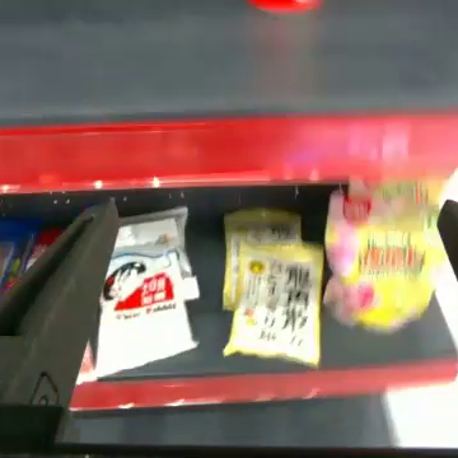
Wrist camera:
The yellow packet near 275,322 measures five inches across.
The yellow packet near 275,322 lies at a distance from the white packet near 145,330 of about seven inches.
